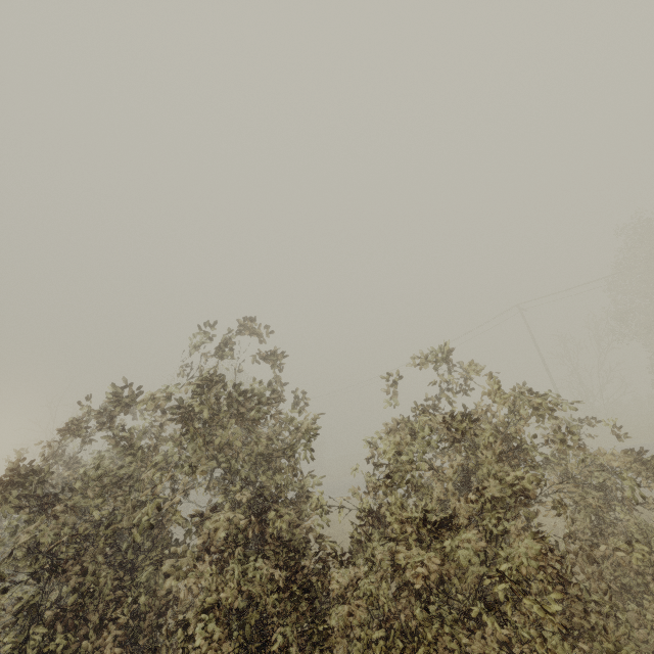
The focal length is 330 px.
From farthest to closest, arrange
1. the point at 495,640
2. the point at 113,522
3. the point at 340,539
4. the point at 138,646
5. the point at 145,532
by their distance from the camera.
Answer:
the point at 340,539 → the point at 138,646 → the point at 145,532 → the point at 113,522 → the point at 495,640

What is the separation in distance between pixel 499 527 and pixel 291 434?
406cm

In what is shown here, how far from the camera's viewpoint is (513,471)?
446cm

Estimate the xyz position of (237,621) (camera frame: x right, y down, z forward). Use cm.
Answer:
(-113, 372, 412)

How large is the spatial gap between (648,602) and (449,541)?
4.84 metres

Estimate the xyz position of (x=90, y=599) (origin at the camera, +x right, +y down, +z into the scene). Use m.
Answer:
(-3.51, 4.04, 4.86)

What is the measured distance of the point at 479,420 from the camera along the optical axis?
4418mm

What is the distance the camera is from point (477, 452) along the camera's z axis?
16.3 feet

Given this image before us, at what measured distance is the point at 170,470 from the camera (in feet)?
14.4

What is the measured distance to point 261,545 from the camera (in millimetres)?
5125

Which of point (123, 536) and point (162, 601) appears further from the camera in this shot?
point (123, 536)

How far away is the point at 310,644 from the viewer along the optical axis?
3.89 m

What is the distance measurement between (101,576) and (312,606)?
3.11 metres

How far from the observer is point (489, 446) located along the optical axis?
4.52 meters

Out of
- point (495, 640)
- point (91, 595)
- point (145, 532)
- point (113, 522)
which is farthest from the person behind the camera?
point (145, 532)

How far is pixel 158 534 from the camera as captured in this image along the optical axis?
243 inches

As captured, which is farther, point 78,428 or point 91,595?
point 78,428

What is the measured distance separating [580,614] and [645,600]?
2.65 meters

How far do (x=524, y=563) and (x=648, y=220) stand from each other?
99.3ft

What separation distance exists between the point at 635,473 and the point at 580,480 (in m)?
0.85

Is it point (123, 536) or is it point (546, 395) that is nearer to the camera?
point (546, 395)

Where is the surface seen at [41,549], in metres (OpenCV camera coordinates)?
(-3.94, 3.07, 4.52)
